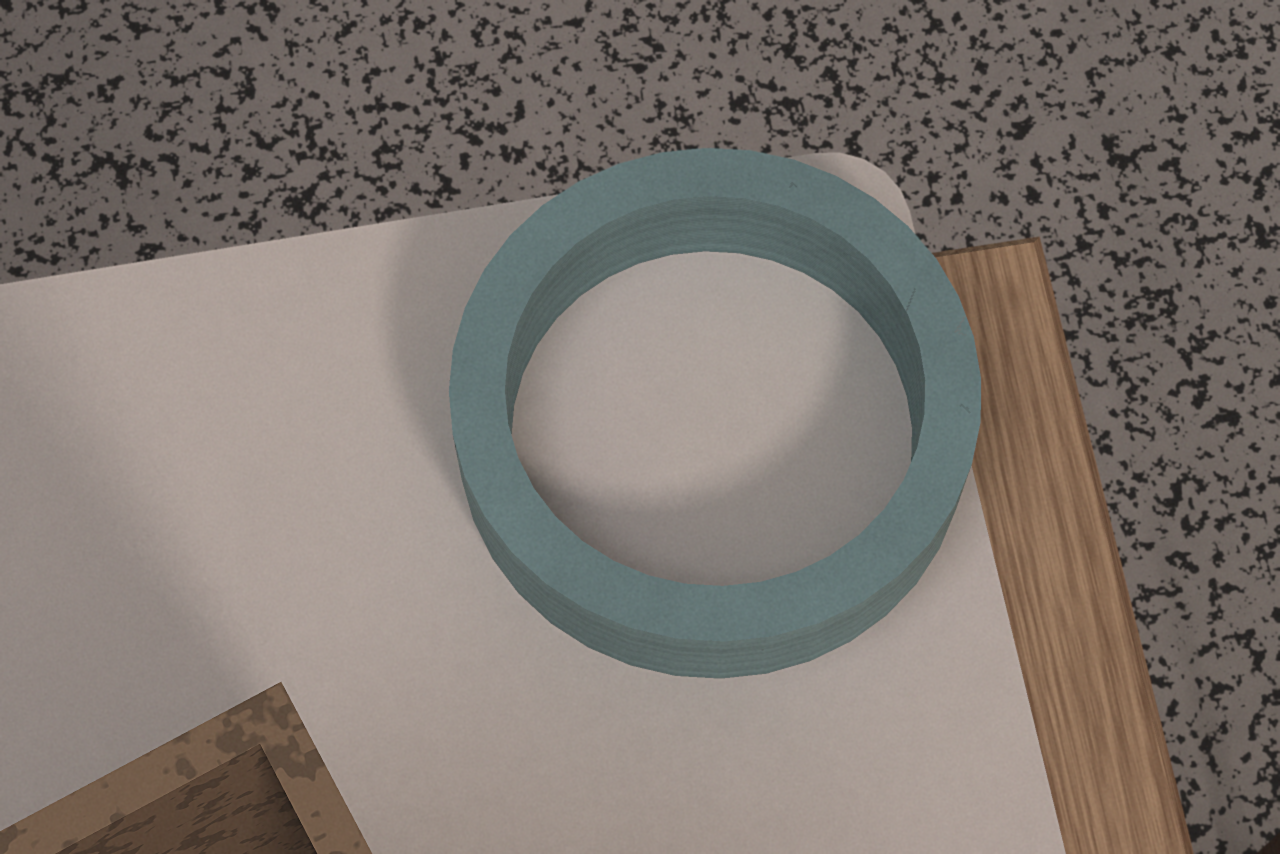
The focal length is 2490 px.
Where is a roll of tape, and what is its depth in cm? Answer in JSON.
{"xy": [724, 220], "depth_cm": 47.3}
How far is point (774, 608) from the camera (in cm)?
43.5
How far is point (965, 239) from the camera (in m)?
1.498
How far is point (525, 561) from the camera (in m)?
0.438
